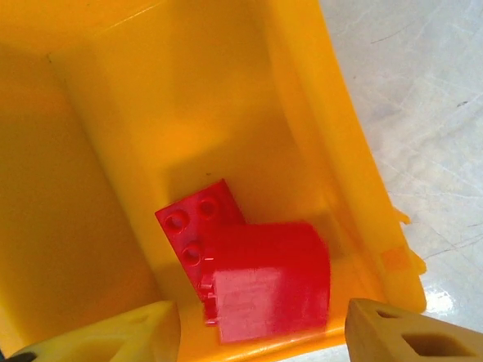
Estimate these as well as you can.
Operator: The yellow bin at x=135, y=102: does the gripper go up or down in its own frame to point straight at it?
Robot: You'd move up.
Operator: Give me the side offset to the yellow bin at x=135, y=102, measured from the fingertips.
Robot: For the yellow bin at x=135, y=102: 60 millimetres left.
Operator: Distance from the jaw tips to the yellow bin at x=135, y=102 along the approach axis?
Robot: Something like 90 millimetres.
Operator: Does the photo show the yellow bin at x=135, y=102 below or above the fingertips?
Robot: In the photo, the yellow bin at x=135, y=102 is above the fingertips.
